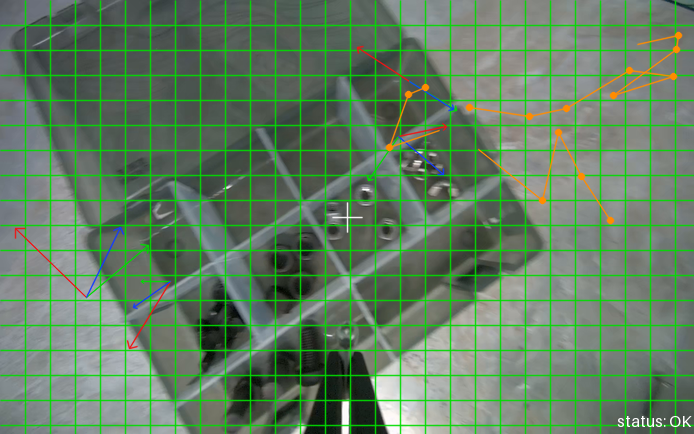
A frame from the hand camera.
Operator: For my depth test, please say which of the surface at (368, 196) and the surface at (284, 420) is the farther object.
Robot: surface at (368, 196)
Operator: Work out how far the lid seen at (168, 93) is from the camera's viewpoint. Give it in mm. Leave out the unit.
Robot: 231
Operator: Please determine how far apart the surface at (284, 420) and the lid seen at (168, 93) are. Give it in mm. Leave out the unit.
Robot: 284
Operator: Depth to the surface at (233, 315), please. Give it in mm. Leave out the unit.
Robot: 213
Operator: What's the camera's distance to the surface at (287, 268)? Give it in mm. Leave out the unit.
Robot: 213
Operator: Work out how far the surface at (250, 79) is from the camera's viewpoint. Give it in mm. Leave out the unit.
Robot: 236
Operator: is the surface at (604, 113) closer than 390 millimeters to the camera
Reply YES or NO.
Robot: YES
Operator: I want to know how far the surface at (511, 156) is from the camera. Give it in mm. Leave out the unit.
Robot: 248
